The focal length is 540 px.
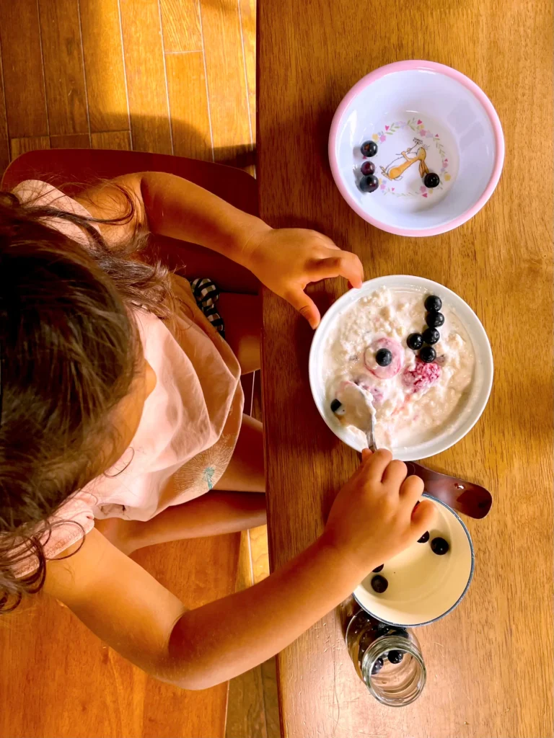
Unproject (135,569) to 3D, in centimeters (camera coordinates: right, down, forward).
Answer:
(-17, 24, 65)

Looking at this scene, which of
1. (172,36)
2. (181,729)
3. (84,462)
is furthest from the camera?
(172,36)

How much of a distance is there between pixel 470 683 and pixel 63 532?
47 centimetres

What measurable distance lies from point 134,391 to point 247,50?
3.72 feet

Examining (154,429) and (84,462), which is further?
(154,429)

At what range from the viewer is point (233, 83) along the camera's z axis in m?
1.34

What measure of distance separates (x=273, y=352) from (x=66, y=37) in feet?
4.05

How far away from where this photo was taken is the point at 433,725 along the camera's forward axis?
1.92 feet

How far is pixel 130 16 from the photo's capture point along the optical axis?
1.35 metres

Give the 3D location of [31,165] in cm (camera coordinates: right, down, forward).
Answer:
(-39, -32, 84)

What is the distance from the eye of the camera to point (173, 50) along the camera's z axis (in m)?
1.35

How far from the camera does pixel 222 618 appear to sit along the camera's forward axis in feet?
1.97

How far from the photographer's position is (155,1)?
1348 millimetres

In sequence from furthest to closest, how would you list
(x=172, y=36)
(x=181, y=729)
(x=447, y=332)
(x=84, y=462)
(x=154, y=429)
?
(x=172, y=36) → (x=181, y=729) → (x=154, y=429) → (x=447, y=332) → (x=84, y=462)

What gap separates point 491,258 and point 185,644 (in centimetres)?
56

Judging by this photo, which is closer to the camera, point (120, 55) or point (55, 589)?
point (55, 589)

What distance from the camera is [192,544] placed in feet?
2.94

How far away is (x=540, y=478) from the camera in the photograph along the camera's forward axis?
591mm

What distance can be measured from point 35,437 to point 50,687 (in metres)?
0.74

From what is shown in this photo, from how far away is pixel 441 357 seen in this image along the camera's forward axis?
1.94 ft

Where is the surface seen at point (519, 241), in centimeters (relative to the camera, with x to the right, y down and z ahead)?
(28, -15, 61)

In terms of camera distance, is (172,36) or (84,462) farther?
(172,36)

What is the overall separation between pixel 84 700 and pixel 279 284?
822 millimetres
